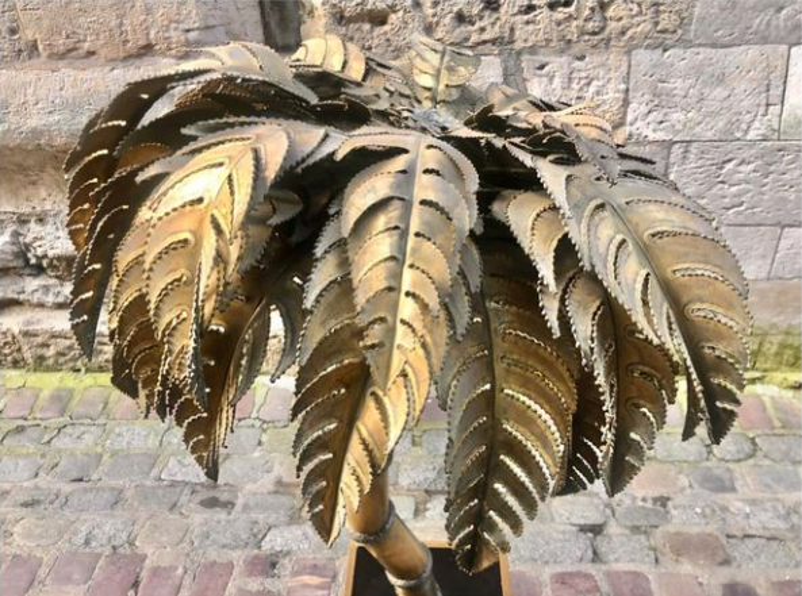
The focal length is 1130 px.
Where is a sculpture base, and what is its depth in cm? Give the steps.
Position in the image: (442, 572)
Opposite edges: (346, 572), (509, 579)
Apparent span = √((509 - 346)² + (579 - 572)²) = 163 px
Physical span ≈ 31.9 cm
Depth = focal length × physical span / apparent span = 1130 × 31.9 / 163 = 221.1 cm
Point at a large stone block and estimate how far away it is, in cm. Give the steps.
Position in the image: (706, 93)
Opposite edges: (629, 99), (783, 87)
Apparent span = √((783 - 629)² + (99 - 87)²) = 154 px
Physical span ≈ 43.4 cm
Depth = focal length × physical span / apparent span = 1130 × 43.4 / 154 = 318.5 cm
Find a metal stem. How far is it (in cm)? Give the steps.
Position in the image: (392, 542)
Opposite edges: (364, 496), (425, 595)
Apparent span = √((425 - 364)² + (595 - 496)²) = 116 px
Physical span ≈ 20.5 cm
Depth = focal length × physical span / apparent span = 1130 × 20.5 / 116 = 199.7 cm
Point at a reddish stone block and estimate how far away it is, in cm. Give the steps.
Position in the image: (694, 548)
Opposite edges: (660, 539), (726, 556)
Apparent span = √((726 - 660)² + (556 - 539)²) = 68 px
Physical span ≈ 17.3 cm
Depth = focal length × physical span / apparent span = 1130 × 17.3 / 68 = 287.5 cm
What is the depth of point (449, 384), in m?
1.475
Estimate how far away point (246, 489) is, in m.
3.113
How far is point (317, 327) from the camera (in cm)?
143.9
